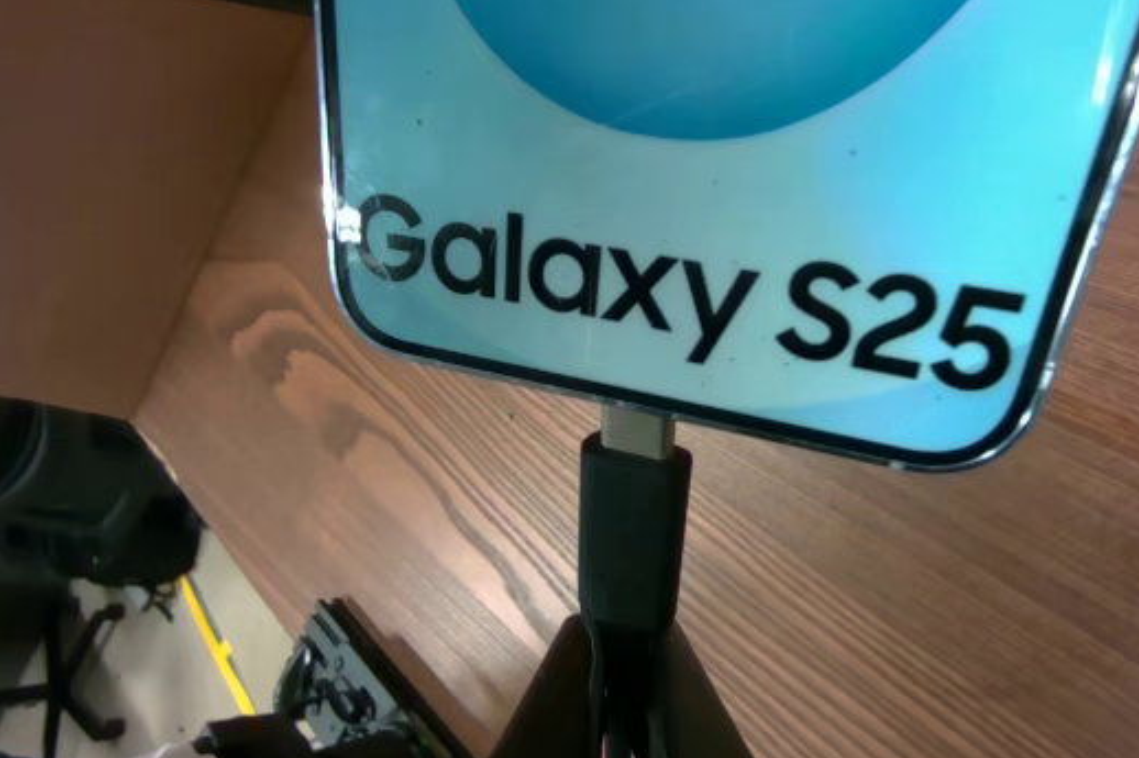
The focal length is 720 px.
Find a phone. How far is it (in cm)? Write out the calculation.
Location: (715, 209)
Opposite edges: (330, 231), (1100, 231)
Size in the image = 1100 - 330 = 770 px
Physical size ≈ 7.1 cm
Depth = focal length * physical size / size in the image = 720 * 7.1 / 770 = 6.6 cm
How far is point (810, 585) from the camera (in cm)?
36.9
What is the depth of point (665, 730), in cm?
6.3
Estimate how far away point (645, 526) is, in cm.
8.4
